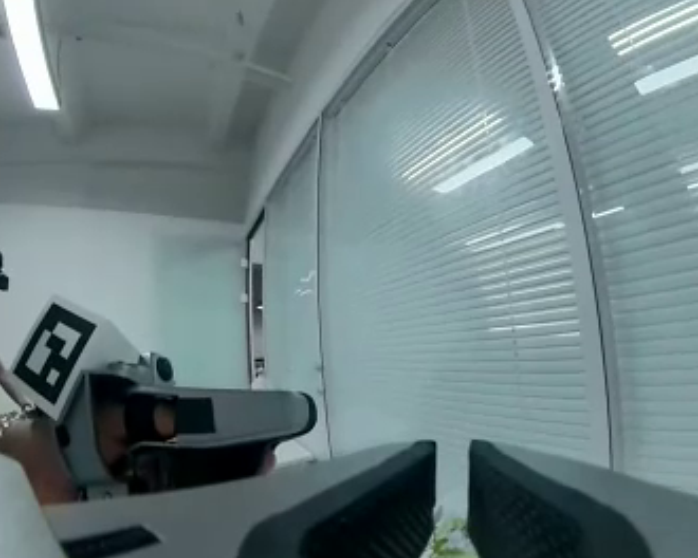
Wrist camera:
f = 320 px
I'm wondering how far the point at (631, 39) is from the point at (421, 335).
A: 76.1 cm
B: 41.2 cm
A
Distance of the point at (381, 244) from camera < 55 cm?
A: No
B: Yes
A
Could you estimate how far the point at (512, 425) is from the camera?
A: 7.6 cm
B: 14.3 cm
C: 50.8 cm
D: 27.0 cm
C
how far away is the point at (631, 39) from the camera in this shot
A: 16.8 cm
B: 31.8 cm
B
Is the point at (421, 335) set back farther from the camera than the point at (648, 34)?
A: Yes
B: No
A
